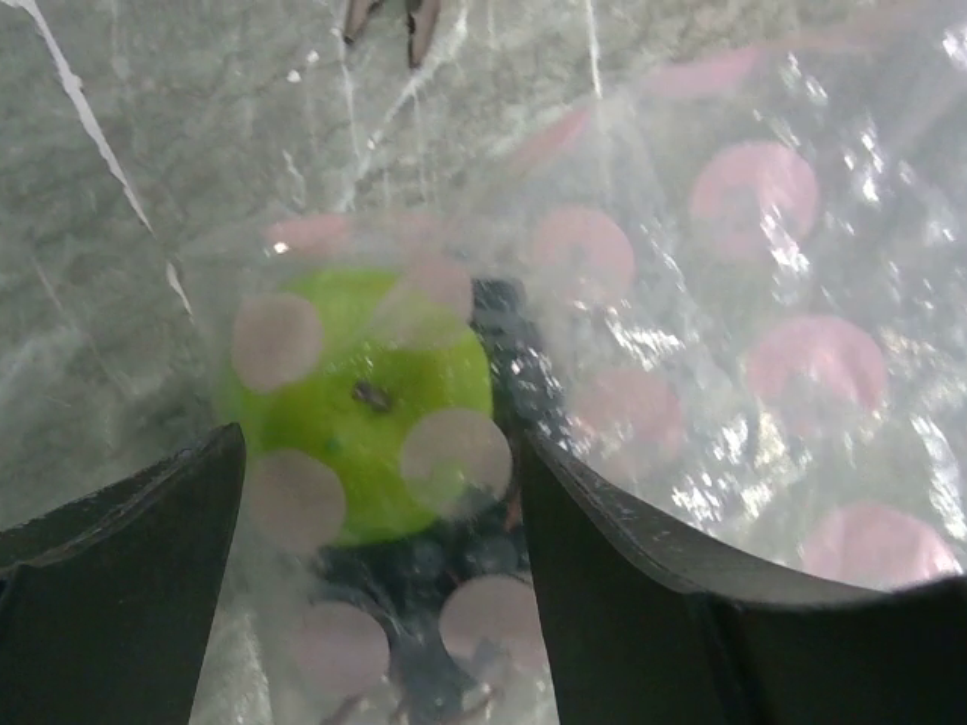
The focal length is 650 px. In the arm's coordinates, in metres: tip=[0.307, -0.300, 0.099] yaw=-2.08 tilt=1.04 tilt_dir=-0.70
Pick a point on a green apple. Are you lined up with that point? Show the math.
Green apple: pixel (343, 438)
Where the gripper would land if lowered vertically: (370, 443)
Gap right in the picture ~ -0.006 m
Gap up in the picture ~ 0.001 m
Picture right, in the arm's axes = (cos(yaw), sin(yaw)) = (cos(-2.08), sin(-2.08)) = (-0.487, -0.873)
Picture up, in the arm's axes = (-sin(yaw), cos(yaw)) = (0.873, -0.487)
Move = gap right * picture right + gap up * picture up = -0.006 * (-0.487, -0.873) + 0.001 * (0.873, -0.487) = (0.004, 0.005) m
Goal = tip + move = (0.307, -0.300) + (0.004, 0.005) = (0.311, -0.295) m
Distance to move = sqrt(0.004**2 + 0.005**2) = 0.006 m
Lined up (within 0.02 m)? 0.006 < 0.02, so yes
